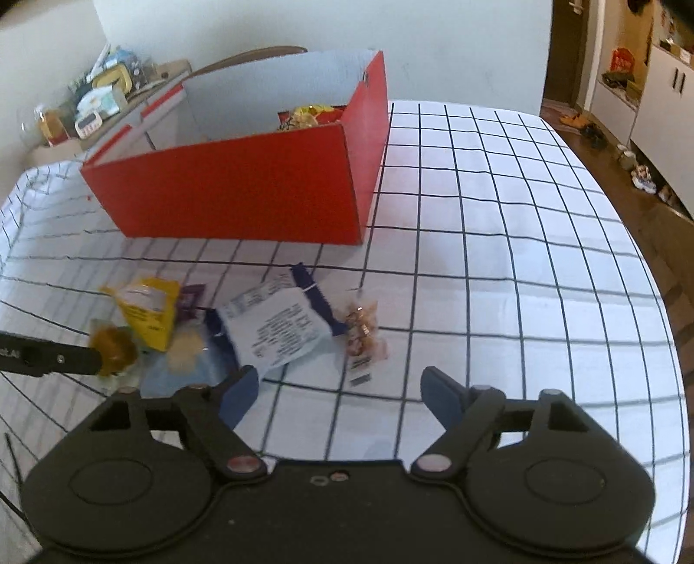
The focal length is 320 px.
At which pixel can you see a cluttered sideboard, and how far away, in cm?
(108, 91), 61.1 cm

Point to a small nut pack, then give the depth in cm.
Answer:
[362, 334], 19.7 cm

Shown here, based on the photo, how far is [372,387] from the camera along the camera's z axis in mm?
190

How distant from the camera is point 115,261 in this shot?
299mm

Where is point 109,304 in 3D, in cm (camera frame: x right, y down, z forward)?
(-22.8, 0.9, 26.2)

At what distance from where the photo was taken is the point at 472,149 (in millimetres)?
324

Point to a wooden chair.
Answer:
(256, 56)

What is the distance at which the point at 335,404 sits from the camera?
7.35 inches

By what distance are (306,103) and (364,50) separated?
101 mm

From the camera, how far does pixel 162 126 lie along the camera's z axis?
0.328m

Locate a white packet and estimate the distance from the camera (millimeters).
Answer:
(282,327), 199 millimeters

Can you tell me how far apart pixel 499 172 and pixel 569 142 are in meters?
2.221

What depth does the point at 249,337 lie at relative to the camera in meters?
0.195

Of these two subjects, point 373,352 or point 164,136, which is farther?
point 164,136

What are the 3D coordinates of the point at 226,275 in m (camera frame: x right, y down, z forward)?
(-0.095, -0.017, 0.259)

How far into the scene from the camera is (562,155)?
1.008 ft

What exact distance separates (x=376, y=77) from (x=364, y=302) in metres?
0.222

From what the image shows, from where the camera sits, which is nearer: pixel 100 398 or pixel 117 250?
pixel 100 398

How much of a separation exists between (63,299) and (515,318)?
45.8 cm

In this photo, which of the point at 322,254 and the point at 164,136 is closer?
the point at 322,254

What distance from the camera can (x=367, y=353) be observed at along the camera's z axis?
19.7cm
